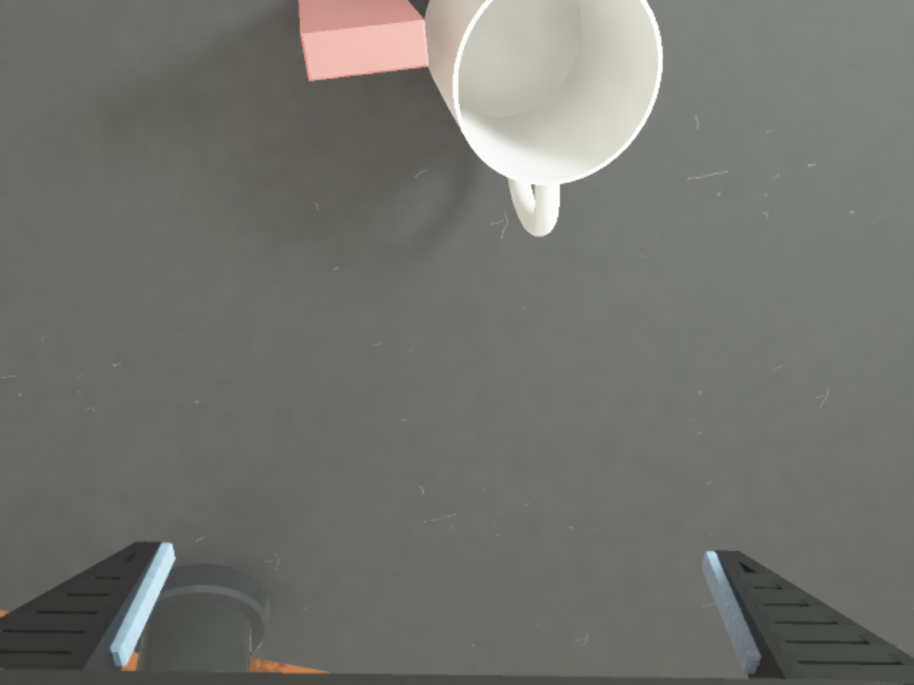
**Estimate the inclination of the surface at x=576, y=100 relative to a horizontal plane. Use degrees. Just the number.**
88

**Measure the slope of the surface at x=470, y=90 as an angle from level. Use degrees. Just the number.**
0

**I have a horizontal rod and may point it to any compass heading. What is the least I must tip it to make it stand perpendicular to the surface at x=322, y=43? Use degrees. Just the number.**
90

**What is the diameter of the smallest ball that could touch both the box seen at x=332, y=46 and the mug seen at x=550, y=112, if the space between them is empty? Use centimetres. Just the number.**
0.8

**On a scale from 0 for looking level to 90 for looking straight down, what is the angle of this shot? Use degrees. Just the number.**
55

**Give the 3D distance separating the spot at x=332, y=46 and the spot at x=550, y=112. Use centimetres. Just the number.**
12.5

